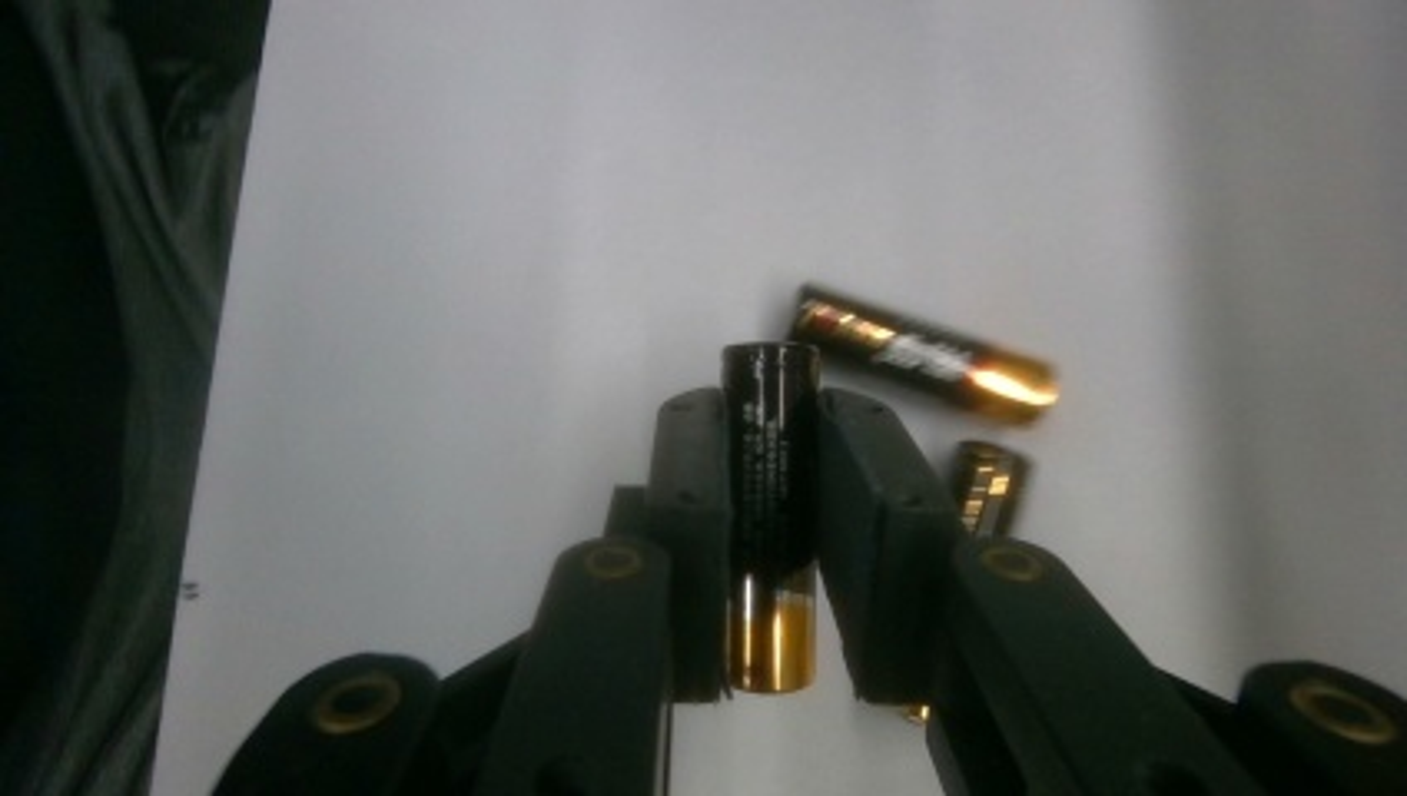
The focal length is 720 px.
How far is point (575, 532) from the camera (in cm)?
13.0
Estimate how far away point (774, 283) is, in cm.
14.1
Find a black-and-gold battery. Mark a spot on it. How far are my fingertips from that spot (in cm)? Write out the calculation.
Where the fingertips would meet: pixel (759, 440), depth ≈ 11.2 cm
Black-and-gold battery: pixel (768, 499), depth ≈ 9.2 cm
Forward = object depth − fingertip depth = 9.2 − 11.2 = -2.0 cm
Right of the fingertips ≈ 0.0 cm
Down from the fingertips ≈ 0.6 cm
Total distance = √(forward² + right² + down²) = √((-2.0)² + 0.0² + 0.6²) = 2.1 cm
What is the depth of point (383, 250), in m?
0.14
